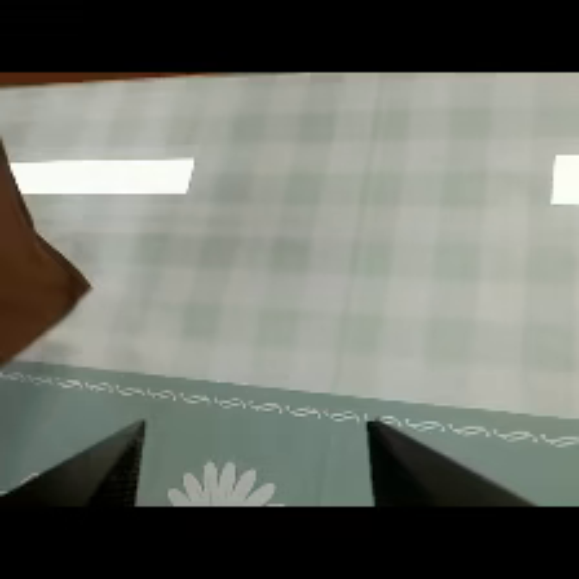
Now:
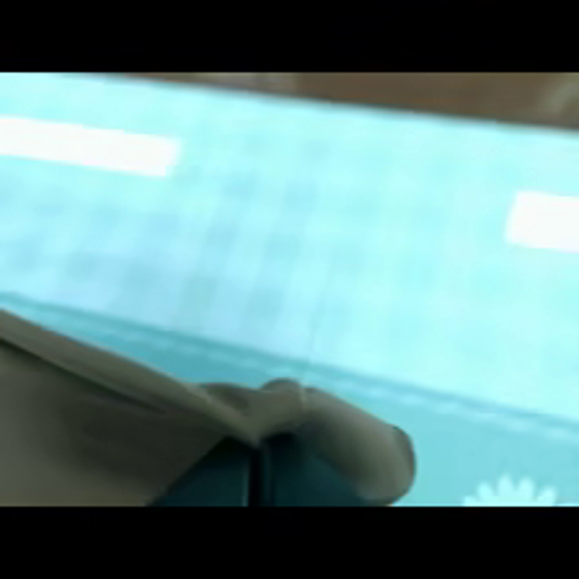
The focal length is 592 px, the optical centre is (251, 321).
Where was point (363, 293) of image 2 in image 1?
[403, 309]
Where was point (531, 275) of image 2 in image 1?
out of view
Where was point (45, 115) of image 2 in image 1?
[29, 152]
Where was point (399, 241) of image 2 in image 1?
[441, 241]
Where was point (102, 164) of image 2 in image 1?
[91, 196]
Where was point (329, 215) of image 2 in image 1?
[352, 221]
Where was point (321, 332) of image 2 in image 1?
[357, 362]
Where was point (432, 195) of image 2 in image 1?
[475, 180]
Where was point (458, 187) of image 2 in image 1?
[507, 166]
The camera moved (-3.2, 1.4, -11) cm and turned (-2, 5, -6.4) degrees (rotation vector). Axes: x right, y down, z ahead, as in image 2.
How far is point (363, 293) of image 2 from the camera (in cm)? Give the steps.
Match in image 1: (403, 309)
Lens distortion: small
With the camera's turn undone = (403, 309) rotated by (2, -5, 6.4) degrees = (351, 303)
Parallax in x = 351 − 363 = -12 px
Pixels from centre = 351 − 251 = 100 px
Depth = (focal length × move right − pixels from centre × move ahead) ÷ parallax = (592 × (-3.2) − 100 × (-11)) ÷ (-12) = (-1894.4 − (-1100)) ÷ (-12) = -794.4 ÷ (-12) = 66.2 cm
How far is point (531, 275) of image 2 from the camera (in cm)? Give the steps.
Match in image 1: out of view, so can't triangulate
Depth ≈ 64.1 cm
